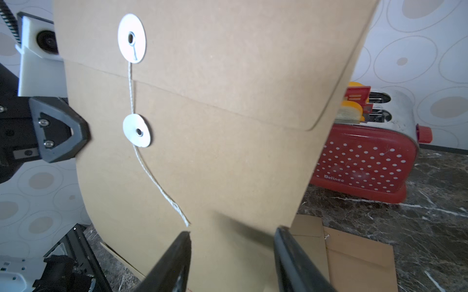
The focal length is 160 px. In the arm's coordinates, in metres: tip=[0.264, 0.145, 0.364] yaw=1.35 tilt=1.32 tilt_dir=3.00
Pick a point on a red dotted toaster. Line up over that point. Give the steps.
Red dotted toaster: pixel (361, 161)
Going straight down, the gripper lands at: (239, 245)
Offset right in the image ≈ 0.213 m
Offset up in the image ≈ 0.197 m
Image right, in the arm's axes = (cos(yaw), sin(yaw)) = (cos(1.35), sin(1.35)) = (0.219, 0.976)
Image up, in the arm's axes = (-sin(yaw), cos(yaw)) = (-0.976, 0.219)
Move = offset right × image right + offset up × image up = 0.213 × (0.219, 0.976) + 0.197 × (-0.976, 0.219) = (-0.146, 0.251) m
Goal = tip + move = (0.264, 0.145) + (-0.146, 0.251) = (0.118, 0.396) m
Distance to move = √((-0.146)² + 0.251²) = 0.290 m
Lined up to begin with (within 0.02 m)? 0.290 ≥ 0.02, so no
